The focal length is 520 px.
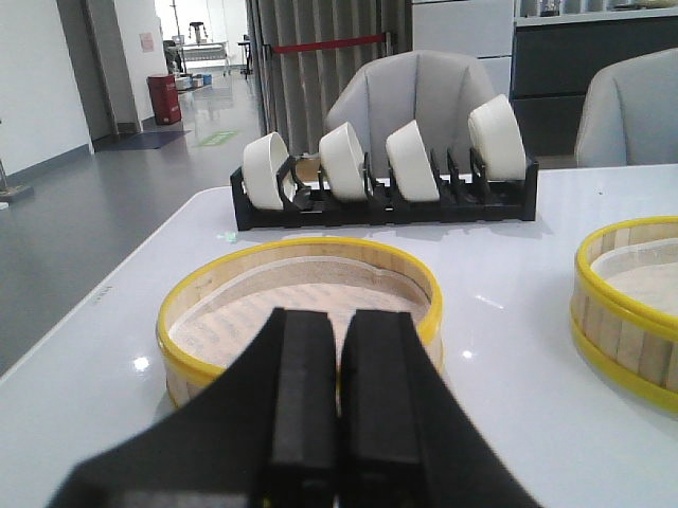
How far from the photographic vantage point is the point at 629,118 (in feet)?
3.343

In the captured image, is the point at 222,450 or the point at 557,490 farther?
the point at 557,490

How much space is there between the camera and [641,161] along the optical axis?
1.000 meters

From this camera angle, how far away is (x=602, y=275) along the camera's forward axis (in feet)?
1.506

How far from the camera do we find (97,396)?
412mm

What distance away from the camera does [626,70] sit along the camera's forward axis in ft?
3.412

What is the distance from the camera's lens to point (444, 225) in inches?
27.08

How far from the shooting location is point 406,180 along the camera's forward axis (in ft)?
2.221

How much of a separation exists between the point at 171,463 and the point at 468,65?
1574 mm

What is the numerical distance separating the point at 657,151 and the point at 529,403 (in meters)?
0.839

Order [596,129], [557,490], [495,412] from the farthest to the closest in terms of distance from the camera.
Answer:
[596,129] → [495,412] → [557,490]

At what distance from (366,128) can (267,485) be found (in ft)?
5.099

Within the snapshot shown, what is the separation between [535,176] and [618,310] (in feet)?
1.068

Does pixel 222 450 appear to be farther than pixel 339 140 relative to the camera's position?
No

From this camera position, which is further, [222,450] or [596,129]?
[596,129]

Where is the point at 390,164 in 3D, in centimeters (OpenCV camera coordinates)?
(6.8, -8.8, 69.5)

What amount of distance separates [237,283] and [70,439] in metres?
0.184

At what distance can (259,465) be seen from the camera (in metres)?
0.067

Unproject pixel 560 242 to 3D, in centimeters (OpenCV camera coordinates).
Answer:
(26.1, 1.5, 61.6)

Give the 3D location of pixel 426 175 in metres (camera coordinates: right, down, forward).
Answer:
(0.112, -0.072, 0.670)

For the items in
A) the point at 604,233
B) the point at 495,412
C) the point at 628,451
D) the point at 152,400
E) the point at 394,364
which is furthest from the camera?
the point at 604,233

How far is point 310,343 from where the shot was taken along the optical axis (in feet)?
0.329

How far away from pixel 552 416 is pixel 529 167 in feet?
1.244
